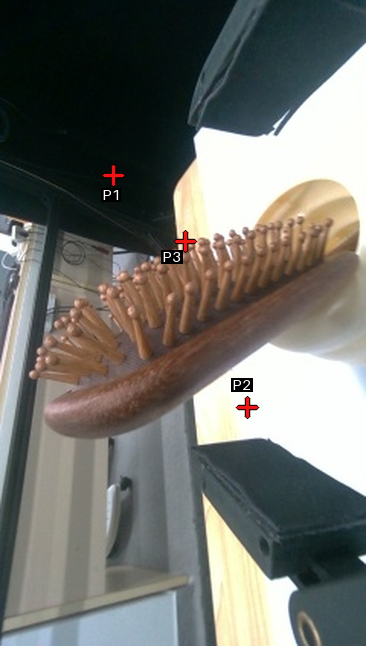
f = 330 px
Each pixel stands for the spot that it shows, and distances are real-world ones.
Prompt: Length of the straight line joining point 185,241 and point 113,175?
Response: roughly 1051 mm

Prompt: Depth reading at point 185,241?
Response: Approximately 502 mm.

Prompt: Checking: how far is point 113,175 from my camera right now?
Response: Point 113,175 sits about 1381 mm away.

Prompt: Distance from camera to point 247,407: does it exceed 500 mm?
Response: no

